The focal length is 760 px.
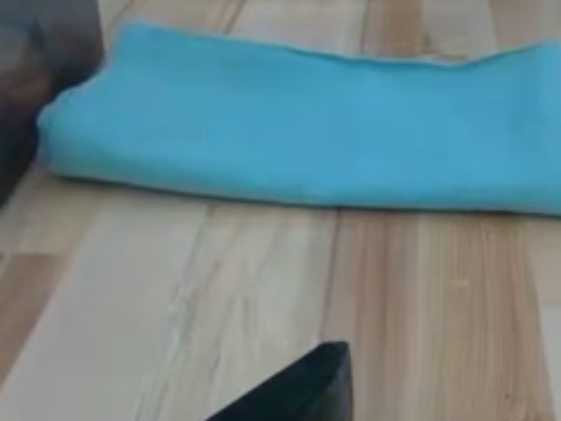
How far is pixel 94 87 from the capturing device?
368mm

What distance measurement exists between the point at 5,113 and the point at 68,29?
0.249 ft

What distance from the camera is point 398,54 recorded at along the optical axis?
43.1 cm

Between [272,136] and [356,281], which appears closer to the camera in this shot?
[356,281]

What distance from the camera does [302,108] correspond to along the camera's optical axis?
0.369 metres

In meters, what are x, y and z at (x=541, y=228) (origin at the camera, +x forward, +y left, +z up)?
(0.298, -0.107, -0.007)

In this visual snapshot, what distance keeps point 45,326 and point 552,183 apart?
0.657ft

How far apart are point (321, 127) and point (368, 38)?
4.69 inches

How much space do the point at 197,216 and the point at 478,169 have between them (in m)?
0.119

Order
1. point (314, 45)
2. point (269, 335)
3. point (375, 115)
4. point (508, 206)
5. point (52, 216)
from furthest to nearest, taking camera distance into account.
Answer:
1. point (314, 45)
2. point (375, 115)
3. point (52, 216)
4. point (508, 206)
5. point (269, 335)

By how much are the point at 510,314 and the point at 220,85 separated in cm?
19.2

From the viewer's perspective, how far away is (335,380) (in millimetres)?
92

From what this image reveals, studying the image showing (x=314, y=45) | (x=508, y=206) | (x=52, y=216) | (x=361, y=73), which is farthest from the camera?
(x=314, y=45)

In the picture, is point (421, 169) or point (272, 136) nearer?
point (421, 169)

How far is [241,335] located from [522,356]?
3.81 inches

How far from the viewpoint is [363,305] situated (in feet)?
0.899

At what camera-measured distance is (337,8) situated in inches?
19.17

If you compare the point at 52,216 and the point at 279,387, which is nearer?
the point at 279,387

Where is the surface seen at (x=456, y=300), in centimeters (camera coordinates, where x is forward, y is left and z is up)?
(27.1, -6.5, -3.3)

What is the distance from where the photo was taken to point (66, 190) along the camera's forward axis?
348mm

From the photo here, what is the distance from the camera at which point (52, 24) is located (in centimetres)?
38.2

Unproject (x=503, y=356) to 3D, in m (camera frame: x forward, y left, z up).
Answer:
(0.247, -0.075, -0.050)

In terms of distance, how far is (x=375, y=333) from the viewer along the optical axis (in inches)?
10.34
